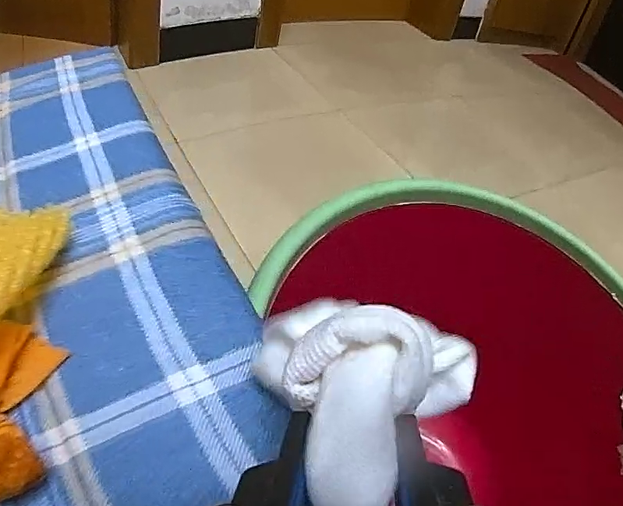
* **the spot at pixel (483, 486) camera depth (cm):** 36.8
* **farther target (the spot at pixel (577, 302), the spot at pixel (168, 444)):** spot at pixel (577, 302)
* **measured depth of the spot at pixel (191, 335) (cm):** 16.4
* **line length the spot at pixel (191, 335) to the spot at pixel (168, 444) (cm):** 4.0
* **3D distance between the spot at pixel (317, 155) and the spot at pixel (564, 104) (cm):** 127.2
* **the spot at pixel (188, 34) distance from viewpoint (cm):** 143.1
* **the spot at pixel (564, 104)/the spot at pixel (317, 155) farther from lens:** spot at pixel (564, 104)
